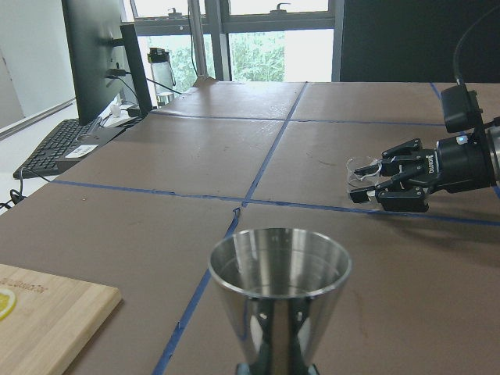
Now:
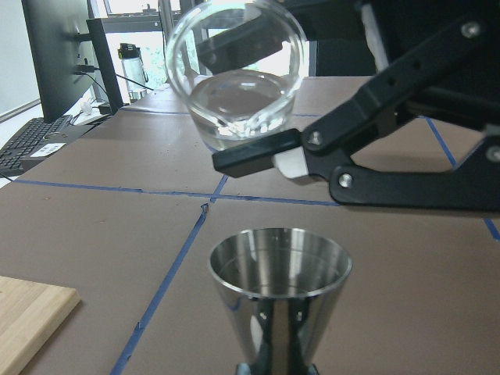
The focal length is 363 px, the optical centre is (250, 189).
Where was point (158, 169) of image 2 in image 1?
[190, 173]
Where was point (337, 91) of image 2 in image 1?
[363, 96]
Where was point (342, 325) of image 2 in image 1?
[378, 333]
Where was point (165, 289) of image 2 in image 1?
[202, 291]
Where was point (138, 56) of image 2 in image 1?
[167, 60]
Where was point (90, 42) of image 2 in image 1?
[122, 47]
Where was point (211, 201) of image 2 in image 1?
[242, 206]
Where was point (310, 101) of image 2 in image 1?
[337, 107]
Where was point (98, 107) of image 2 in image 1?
[127, 109]
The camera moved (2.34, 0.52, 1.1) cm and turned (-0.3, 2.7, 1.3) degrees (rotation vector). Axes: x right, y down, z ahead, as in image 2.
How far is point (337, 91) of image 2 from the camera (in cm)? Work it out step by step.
In image 1: (363, 96)
Lens distortion: small
With the camera's turn undone = (363, 96) rotated by (0.3, -2.7, -1.3) degrees = (343, 93)
Disparity in x = 343 − 337 = 6 px, too small to triangulate
Depth ≈ 107.5 cm
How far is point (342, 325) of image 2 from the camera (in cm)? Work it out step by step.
In image 1: (378, 333)
Lens distortion: small
With the camera's turn undone = (378, 333) rotated by (0.3, -2.7, -1.3) degrees = (362, 326)
Disparity in x = 362 − 342 = 20 px
Pixels from centre = 362 − 250 = 112 px
Depth = (focal length × move right − pixels from centre × move ahead) / disparity = (363 × 2.34 − 112 × 1.1) / 20 = (849.42 − 123.2) / 20 = 726.22 / 20 = 36.3 cm
